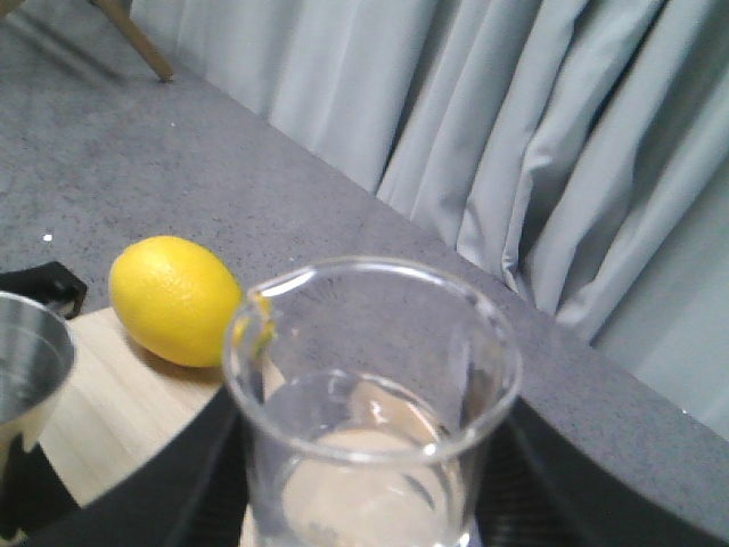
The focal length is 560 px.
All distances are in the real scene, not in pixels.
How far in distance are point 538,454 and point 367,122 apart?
60.0cm

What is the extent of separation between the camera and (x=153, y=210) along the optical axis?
0.487 m

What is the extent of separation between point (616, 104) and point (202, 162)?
403mm

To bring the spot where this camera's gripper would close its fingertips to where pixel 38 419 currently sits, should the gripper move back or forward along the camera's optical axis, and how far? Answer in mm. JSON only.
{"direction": "forward", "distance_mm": 25}

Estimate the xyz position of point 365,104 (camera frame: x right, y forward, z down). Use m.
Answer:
(-0.004, 0.643, -0.181)

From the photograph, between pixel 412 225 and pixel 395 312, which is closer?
pixel 395 312

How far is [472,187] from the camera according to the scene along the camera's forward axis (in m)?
0.610

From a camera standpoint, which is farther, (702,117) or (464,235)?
(464,235)

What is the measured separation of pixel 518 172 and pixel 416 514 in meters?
0.484

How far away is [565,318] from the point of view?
568 mm

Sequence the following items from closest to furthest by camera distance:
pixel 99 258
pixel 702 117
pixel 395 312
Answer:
pixel 395 312
pixel 99 258
pixel 702 117

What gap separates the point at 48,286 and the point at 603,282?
18.35 inches

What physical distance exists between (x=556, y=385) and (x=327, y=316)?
1.384 ft

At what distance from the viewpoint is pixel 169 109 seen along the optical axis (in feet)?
2.179

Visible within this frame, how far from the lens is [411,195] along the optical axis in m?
0.639

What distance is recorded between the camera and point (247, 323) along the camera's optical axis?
0.105 m

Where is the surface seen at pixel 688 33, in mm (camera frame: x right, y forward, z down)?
(247, 434, -175)

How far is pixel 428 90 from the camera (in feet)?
1.952

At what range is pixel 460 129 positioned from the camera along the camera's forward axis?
22.56 inches

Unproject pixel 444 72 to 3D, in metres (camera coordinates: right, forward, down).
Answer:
(0.077, 0.567, -0.191)

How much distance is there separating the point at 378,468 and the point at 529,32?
53.2 cm

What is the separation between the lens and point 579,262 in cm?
55.3

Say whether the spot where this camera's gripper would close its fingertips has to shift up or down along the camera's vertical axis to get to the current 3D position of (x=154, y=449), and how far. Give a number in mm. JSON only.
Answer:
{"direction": "down", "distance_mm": 64}

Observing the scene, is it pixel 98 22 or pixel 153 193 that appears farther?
pixel 98 22

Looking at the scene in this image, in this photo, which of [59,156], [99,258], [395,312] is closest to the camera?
[395,312]

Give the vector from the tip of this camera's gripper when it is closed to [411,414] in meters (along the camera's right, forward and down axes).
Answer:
(0.009, 0.007, 0.002)

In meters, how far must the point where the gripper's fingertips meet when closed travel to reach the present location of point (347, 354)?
0.013
